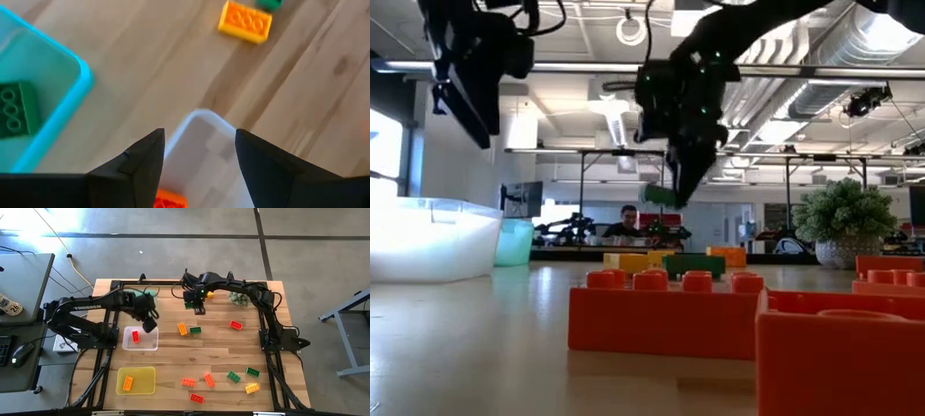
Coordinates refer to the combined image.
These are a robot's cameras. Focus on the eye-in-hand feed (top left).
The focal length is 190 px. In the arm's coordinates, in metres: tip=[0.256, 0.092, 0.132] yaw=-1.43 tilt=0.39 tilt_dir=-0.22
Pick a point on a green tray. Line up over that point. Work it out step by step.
Green tray: at (69, 92)
Where the gripper would land: (178, 120)
Offset right in the image ≈ -0.140 m
Offset up in the image ≈ 0.038 m
Image right, in the arm's axes = (cos(yaw), sin(yaw)) = (cos(-1.43), sin(-1.43)) = (0.140, -0.990)
Image up, in the arm's axes = (-sin(yaw), cos(yaw)) = (0.990, 0.140)
Move = offset right · image right + offset up · image up = -0.140 · (0.140, -0.990) + 0.038 · (0.990, 0.140) = (0.018, 0.144) m
New position = tip + move = (0.256, 0.092) + (0.018, 0.144) = (0.274, 0.236) m
Distance to move = √(0.018² + 0.144²) = 0.145 m
Already lined up (within 0.02 m)? 0.145 ≥ 0.02, so no
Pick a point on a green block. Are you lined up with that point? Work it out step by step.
Green block: at (14, 109)
Where the gripper would land: (178, 120)
Offset right in the image ≈ -0.190 m
Offset up in the image ≈ 0.016 m
Image right, in the arm's axes = (cos(yaw), sin(yaw)) = (cos(-1.43), sin(-1.43)) = (0.140, -0.990)
Image up, in the arm's axes = (-sin(yaw), cos(yaw)) = (0.990, 0.140)
Move = offset right · image right + offset up · image up = -0.190 · (0.140, -0.990) + 0.016 · (0.990, 0.140) = (-0.011, 0.190) m
New position = tip + move = (0.256, 0.092) + (-0.011, 0.190) = (0.245, 0.282) m
Distance to move = √((-0.011)² + 0.190²) = 0.190 m
Lined up (within 0.02 m)? 0.190 ≥ 0.02, so no
